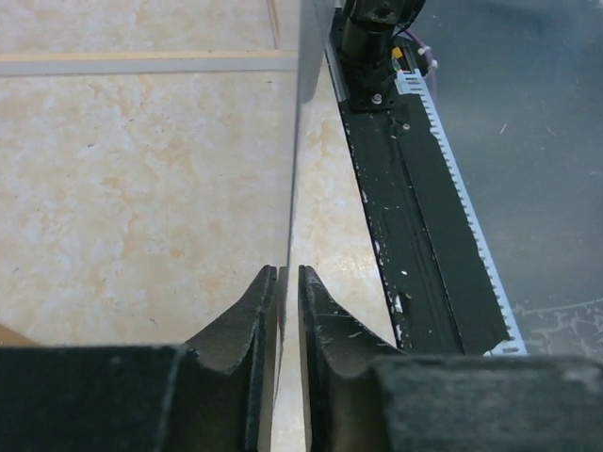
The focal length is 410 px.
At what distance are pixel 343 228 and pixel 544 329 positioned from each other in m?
0.231

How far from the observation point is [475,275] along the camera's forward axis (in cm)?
44.1

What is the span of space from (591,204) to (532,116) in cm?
14.3

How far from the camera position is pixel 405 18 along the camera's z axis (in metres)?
0.472

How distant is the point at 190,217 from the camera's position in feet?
1.419

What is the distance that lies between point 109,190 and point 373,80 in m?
0.360

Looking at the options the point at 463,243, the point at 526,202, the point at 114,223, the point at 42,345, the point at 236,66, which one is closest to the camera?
the point at 42,345

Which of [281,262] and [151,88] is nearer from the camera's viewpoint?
[281,262]

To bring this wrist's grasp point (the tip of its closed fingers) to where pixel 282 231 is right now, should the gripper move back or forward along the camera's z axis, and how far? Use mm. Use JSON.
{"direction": "forward", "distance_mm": 291}

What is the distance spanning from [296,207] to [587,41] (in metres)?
0.573

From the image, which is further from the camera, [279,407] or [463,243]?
[463,243]

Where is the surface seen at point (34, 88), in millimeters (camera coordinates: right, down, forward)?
(-326, -168, 482)

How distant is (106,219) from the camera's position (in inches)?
16.47

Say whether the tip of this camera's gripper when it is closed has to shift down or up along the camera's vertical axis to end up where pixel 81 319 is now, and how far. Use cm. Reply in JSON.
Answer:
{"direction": "down", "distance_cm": 6.8}

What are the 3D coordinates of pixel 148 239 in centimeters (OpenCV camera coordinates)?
(-15.8, 1.4, 41.5)

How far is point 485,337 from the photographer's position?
1.349ft

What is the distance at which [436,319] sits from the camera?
1.362ft

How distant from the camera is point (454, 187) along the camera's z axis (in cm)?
49.0

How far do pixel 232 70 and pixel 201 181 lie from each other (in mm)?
179

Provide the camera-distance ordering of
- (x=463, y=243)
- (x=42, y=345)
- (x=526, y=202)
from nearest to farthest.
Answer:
(x=42, y=345), (x=463, y=243), (x=526, y=202)

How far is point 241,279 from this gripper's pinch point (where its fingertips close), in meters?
0.269

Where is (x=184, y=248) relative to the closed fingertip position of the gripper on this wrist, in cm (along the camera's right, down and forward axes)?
(-11.7, 0.3, 26.7)

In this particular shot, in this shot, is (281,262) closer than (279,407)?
No

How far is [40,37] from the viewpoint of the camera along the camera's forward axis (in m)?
0.520

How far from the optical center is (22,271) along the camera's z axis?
38.2 cm

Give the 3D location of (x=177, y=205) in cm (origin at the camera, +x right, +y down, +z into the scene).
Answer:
(-13.4, -2.2, 43.7)

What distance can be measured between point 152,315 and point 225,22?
42.8 centimetres
